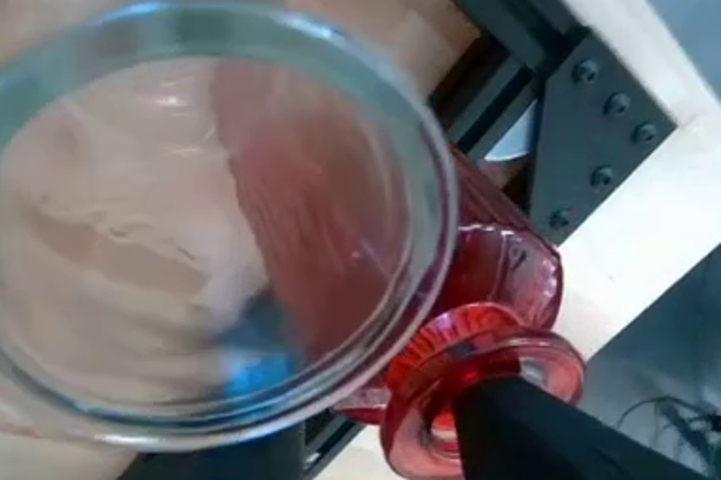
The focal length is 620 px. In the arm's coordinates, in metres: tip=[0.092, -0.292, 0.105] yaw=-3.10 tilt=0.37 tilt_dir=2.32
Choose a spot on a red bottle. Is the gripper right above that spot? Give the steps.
Red bottle: at (455, 341)
Spot straight below the gripper: (385, 377)
Gap right in the image ≈ 0.009 m
Gap up in the image ≈ 0.012 m
Image right, in the arm's axes = (cos(yaw), sin(yaw)) = (cos(-3.10), sin(-3.10)) = (-0.999, -0.042)
Image up, in the arm's axes = (-sin(yaw), cos(yaw)) = (0.042, -0.999)
Move = gap right × image right + gap up × image up = 0.009 × (-0.999, -0.042) + 0.012 × (0.042, -0.999) = (-0.008, -0.012) m
Goal = tip + move = (0.092, -0.292) + (-0.008, -0.012) = (0.084, -0.304) m
Length of the move = √((-0.008)² + (-0.012)²) = 0.014 m
Lined up (within 0.02 m)? 0.014 < 0.02, so yes
